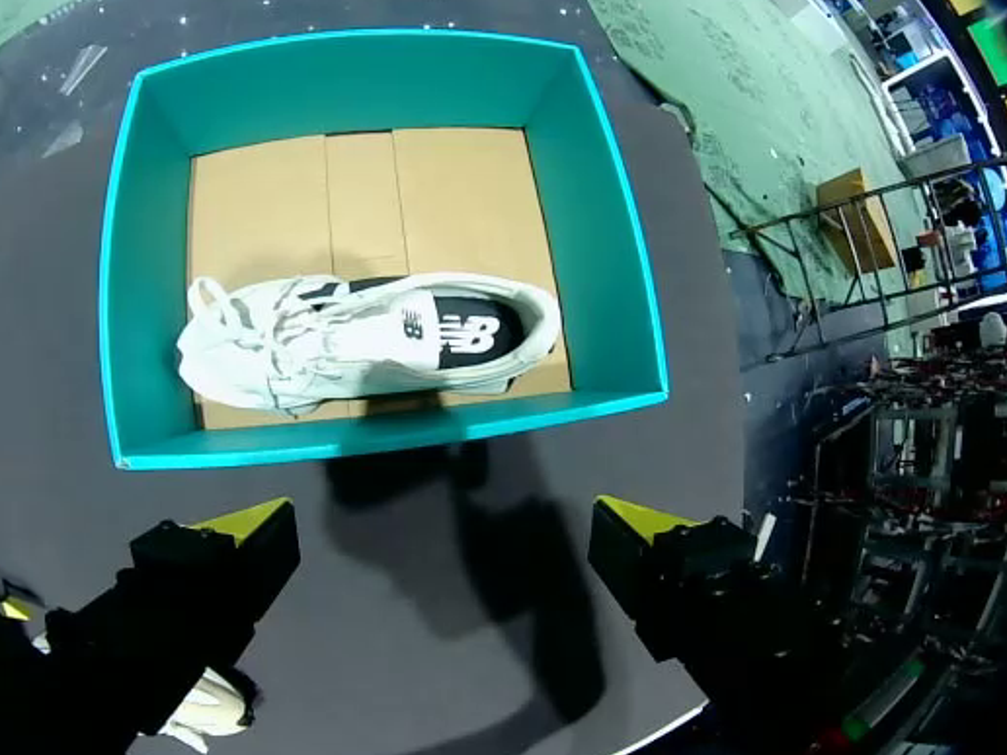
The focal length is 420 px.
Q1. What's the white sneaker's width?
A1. 7.4 centimetres.

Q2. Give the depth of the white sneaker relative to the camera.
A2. 26.2 centimetres.

